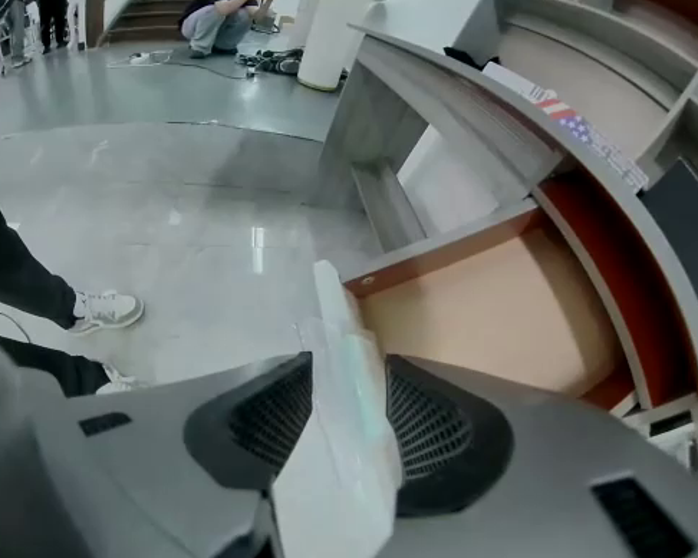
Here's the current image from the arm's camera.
Question: Estimate depth: the surface at (496, 260). Roughly is fine.
Answer: Looks like 8 inches.

Question: Depth to the open drawer seen at (497, 310), please. Roughly is fine.
Answer: That's 7 inches.

Question: Guess how far the surface at (405, 210) is from the lens. Roughly is fine.
Answer: Around 27 inches.

Question: From the open drawer seen at (497, 310), how far is the surface at (175, 224)? Roughly is fine.
Answer: It's about 38 inches.

Question: Taking the surface at (175, 224) as the reference, how far behind it is the surface at (316, 75) in depth? Roughly is fine.
Answer: Roughly 14 inches farther from the camera.

